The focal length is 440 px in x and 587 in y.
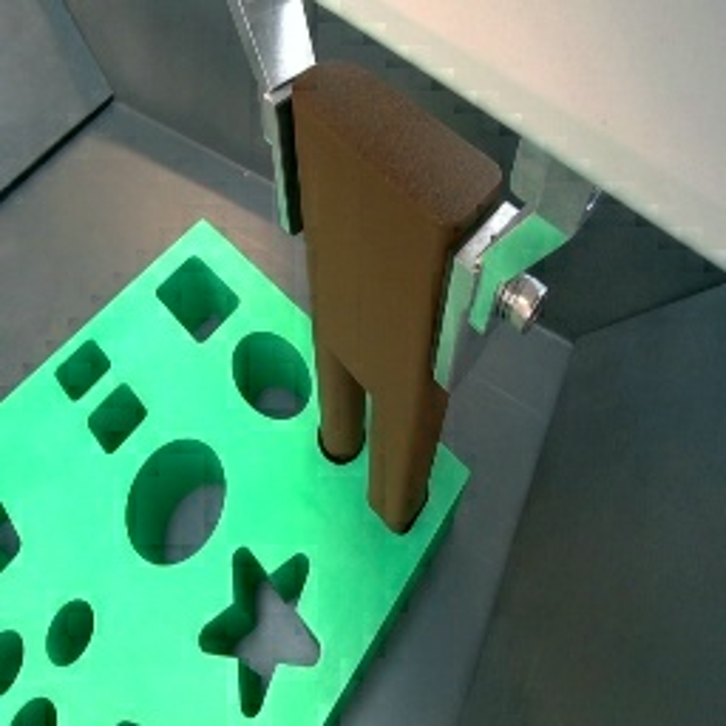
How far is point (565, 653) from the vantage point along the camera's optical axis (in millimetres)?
205

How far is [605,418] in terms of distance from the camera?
0.262m

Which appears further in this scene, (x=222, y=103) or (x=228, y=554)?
(x=222, y=103)

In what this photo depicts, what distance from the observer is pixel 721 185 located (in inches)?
2.37

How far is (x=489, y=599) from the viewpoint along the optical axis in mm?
254

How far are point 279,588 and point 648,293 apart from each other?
262 millimetres

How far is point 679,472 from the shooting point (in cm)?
21.2

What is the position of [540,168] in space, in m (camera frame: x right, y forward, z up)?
(0.038, 0.090, 0.030)

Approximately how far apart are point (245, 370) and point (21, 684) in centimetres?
16.1

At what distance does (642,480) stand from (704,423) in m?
0.035

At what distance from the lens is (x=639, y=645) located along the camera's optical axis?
185 millimetres

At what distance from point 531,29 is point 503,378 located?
0.870 feet

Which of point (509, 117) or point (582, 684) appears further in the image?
point (582, 684)

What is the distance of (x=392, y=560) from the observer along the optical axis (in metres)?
0.217

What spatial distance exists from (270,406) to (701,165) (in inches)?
10.90

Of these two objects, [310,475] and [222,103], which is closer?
[310,475]

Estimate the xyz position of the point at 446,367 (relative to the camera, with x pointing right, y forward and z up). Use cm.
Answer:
(2.7, 12.9, -0.1)

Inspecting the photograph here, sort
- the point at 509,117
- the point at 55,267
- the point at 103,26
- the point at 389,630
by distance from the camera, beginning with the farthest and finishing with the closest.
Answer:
the point at 103,26
the point at 55,267
the point at 389,630
the point at 509,117

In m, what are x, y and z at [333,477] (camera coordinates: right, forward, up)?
(-0.012, 0.236, -0.046)

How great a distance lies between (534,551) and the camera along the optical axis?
0.248 metres

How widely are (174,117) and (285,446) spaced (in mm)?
324

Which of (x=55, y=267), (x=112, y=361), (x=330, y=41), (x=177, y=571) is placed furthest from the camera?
(x=55, y=267)

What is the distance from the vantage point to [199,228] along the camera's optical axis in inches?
12.48
